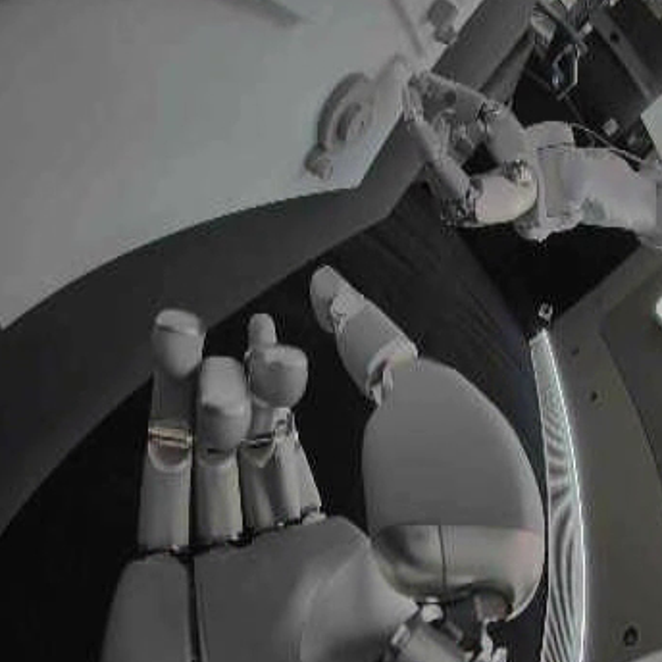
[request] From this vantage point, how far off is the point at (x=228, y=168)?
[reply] 5.6 inches.
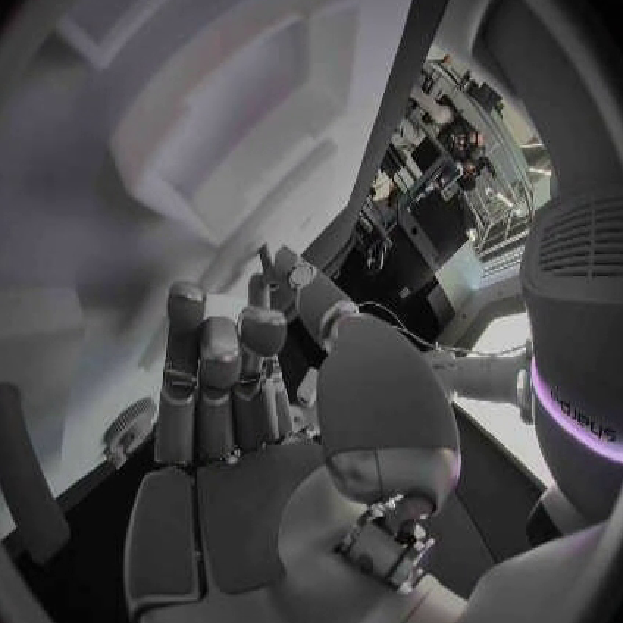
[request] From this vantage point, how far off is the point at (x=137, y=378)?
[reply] 4.3 inches.
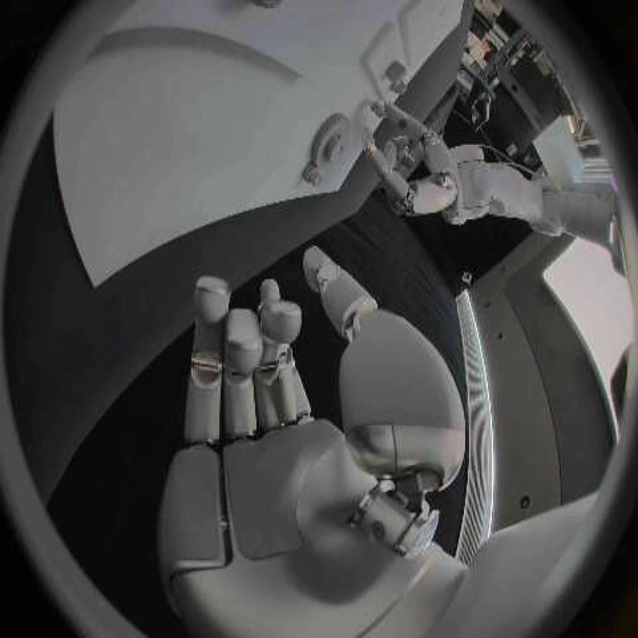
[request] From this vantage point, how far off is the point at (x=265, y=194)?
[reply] 6.6 inches.
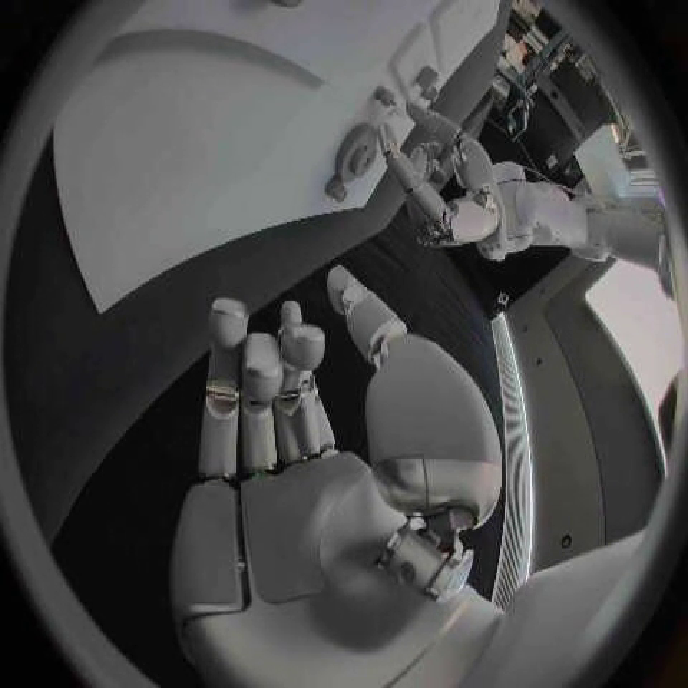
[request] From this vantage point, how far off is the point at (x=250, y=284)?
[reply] 8.8 inches.
